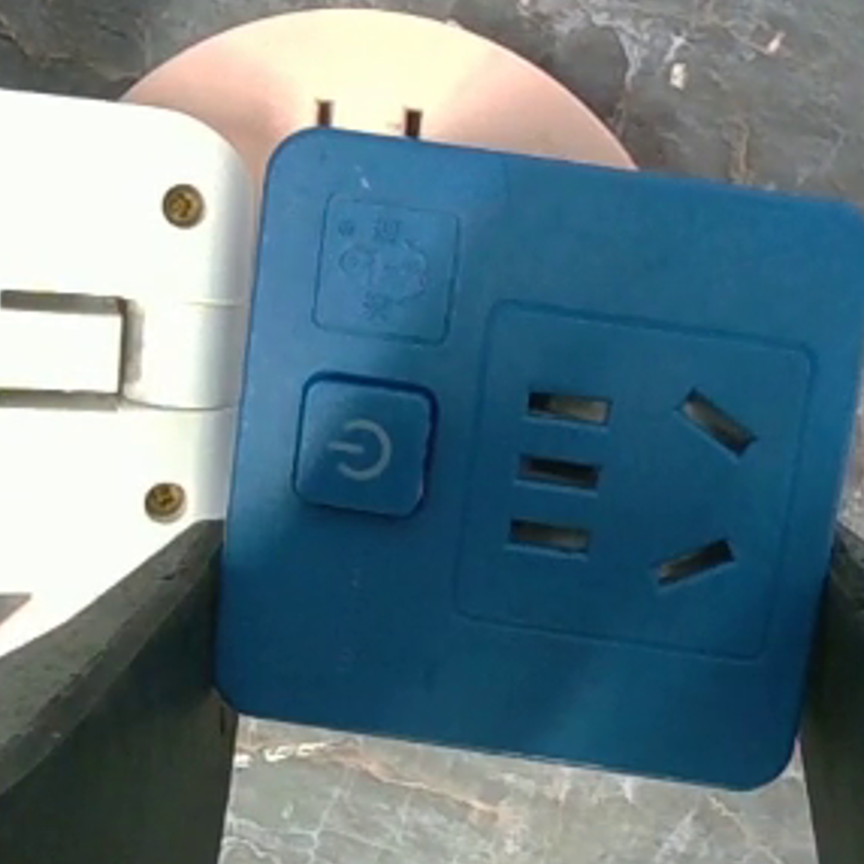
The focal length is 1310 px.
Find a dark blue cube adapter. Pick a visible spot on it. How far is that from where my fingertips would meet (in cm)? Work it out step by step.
Where the fingertips would meet: at (520, 547), depth ~ 15.0 cm
Dark blue cube adapter: at (563, 336), depth ~ 12.2 cm
Forward = object depth - fingertip depth = 12.2 - 15.0 = -2.8 cm
Right of the fingertips ~ 0.4 cm
Down from the fingertips ~ -2.3 cm
Total distance = sqrt(forward**2 + right**2 + down**2) = sqrt((-2.8)**2 + 0.4**2 + (-2.3)**2) = 3.6 cm
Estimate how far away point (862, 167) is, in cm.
20.8
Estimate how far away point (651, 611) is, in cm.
12.6
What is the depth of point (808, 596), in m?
0.125
